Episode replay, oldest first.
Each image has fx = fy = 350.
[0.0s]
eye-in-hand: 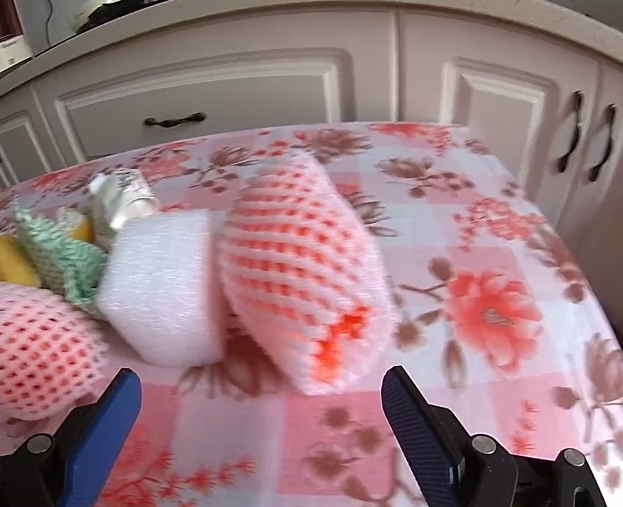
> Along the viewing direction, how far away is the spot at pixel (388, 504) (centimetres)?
12.4 cm
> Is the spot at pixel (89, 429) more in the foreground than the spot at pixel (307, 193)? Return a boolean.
True
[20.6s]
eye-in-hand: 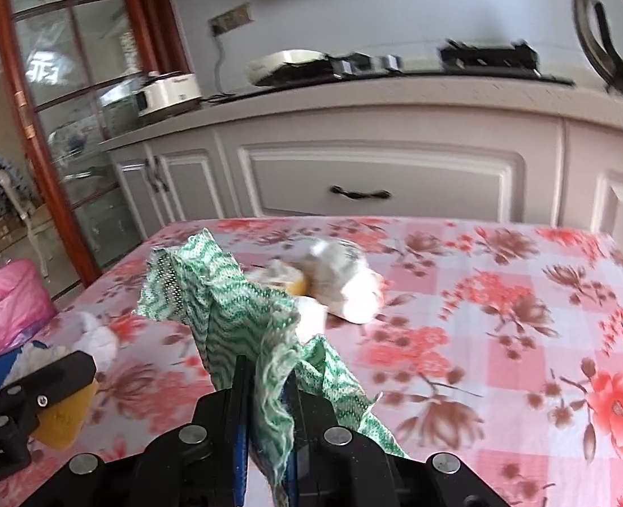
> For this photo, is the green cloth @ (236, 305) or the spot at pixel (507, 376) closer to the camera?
The green cloth @ (236, 305)
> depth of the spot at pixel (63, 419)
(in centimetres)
11.8 cm
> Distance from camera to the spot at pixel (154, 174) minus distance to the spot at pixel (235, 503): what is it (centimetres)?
100.9 cm
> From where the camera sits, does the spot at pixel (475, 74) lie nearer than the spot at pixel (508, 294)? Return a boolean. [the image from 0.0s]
False
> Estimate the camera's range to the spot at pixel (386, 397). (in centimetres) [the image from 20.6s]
24.1 cm
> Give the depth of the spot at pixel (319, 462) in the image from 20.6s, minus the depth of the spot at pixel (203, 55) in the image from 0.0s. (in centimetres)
-37.5 cm
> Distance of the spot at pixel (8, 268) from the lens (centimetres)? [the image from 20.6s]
47.9 cm
